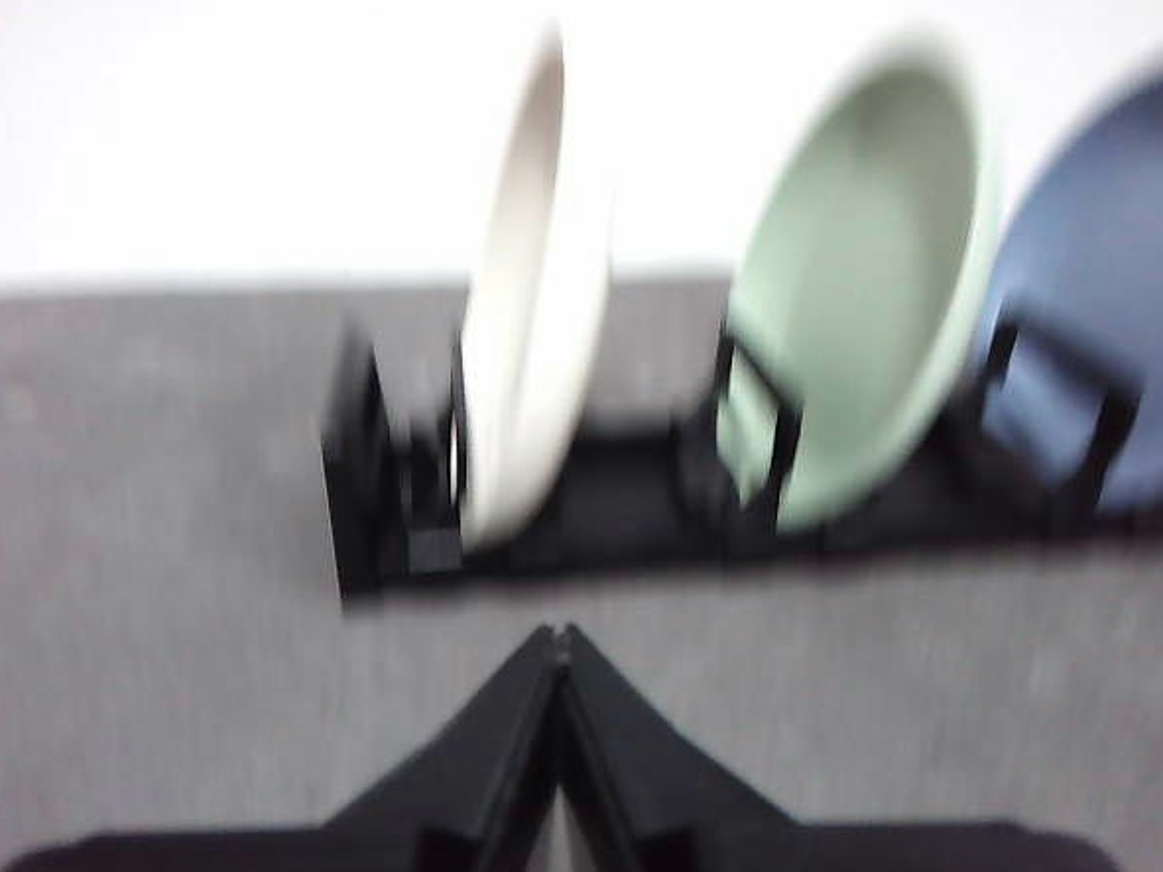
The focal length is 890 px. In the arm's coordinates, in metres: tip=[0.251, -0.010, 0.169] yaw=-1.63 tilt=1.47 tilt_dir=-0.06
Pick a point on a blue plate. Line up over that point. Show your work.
Blue plate: pixel (1093, 317)
Going straight down, the gripper lands: below the image
Gap right in the image ≈ 0.277 m
Gap up in the image ≈ 0.345 m
Image right, in the arm's axes = (cos(yaw), sin(yaw)) = (cos(-1.63), sin(-1.63)) = (-0.059, -0.998)
Image up, in the arm's axes = (-sin(yaw), cos(yaw)) = (0.998, -0.059)
Move = gap right × image right + gap up × image up = 0.277 × (-0.059, -0.998) + 0.345 × (0.998, -0.059) = (0.328, -0.297) m
Target = tip + move = (0.251, -0.010) + (0.328, -0.297) = (0.579, -0.307) m
Distance to move = √(0.328² + (-0.297)²) = 0.442 m
Lined up to begin with (within 0.02 m)? 0.442 ≥ 0.02, so no
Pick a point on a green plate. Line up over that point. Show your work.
Green plate: pixel (866, 276)
Going straight down, the gripper lands: below the image
Gap right in the image ≈ 0.141 m
Gap up in the image ≈ 0.301 m
Image right, in the arm's axes = (cos(yaw), sin(yaw)) = (cos(-1.63), sin(-1.63)) = (-0.059, -0.998)
Image up, in the arm's axes = (-sin(yaw), cos(yaw)) = (0.998, -0.059)
Move = gap right × image right + gap up × image up = 0.141 × (-0.059, -0.998) + 0.301 × (0.998, -0.059) = (0.292, -0.158) m
Target = tip + move = (0.251, -0.010) + (0.292, -0.158) = (0.543, -0.168) m
Distance to move = √(0.292² + (-0.158)²) = 0.332 m
Lined up to begin with (within 0.02 m)? 0.332 ≥ 0.02, so no
